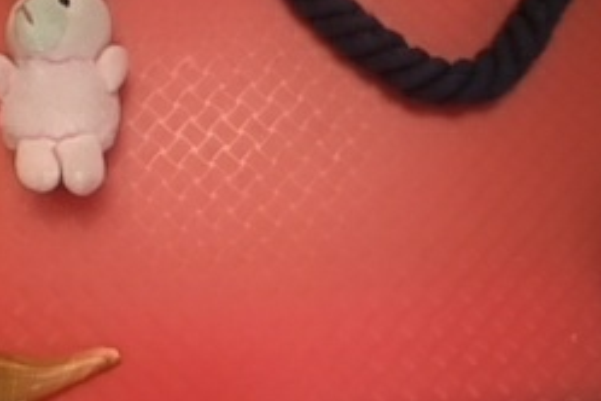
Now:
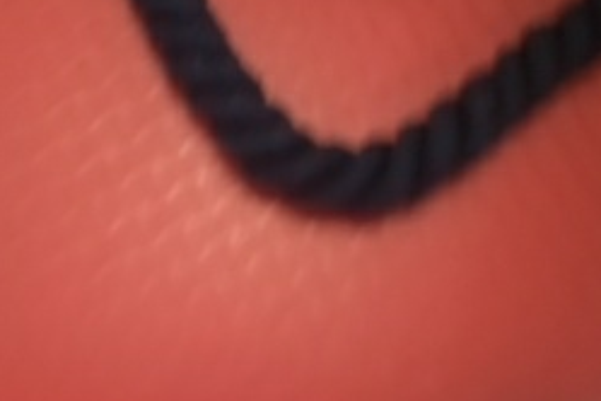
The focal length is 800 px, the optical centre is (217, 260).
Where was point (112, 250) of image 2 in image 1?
[341, 173]
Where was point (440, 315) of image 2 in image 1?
[551, 149]
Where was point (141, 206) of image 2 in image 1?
[349, 140]
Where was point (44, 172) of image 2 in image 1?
[280, 138]
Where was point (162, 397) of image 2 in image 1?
[405, 253]
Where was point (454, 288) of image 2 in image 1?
[553, 130]
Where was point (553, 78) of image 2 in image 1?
out of view
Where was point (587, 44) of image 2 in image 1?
out of view
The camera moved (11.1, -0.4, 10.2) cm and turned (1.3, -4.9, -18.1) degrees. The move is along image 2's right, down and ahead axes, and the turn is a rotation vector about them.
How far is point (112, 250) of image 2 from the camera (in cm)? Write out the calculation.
Match in image 1: (341, 173)
Lens distortion: small
Corrected for the turn = (341, 173) rotated by (-1.3, 4.9, 18.1) degrees = (429, 244)
Disparity in x = 429 - 112 = 317 px
Pixels from centre = 429 - 217 = 212 px
Depth = (focal length × move right - pixels from centre × move ahead) / disparity = (800 × 11.1 - 212 × 10.2) / 317 = (8880 - 2162.4) / 317 = 6717.6 / 317 = 21.2 cm
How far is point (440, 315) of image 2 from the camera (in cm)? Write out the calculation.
Match in image 1: (551, 149)
Lens distortion: small
Corrected for the turn = (551, 149) rotated by (-1.3, 4.9, 18.1) degrees = (649, 287)
Disparity in x = 649 - 440 = 209 px
Pixels from centre = 649 - 217 = 432 px
Depth = (focal length × move right - pixels from centre × move ahead) / disparity = (800 × 11.1 - 432 × 10.2) / 209 = (8880 - 4406.4) / 209 = 4473.6 / 209 = 21.4 cm
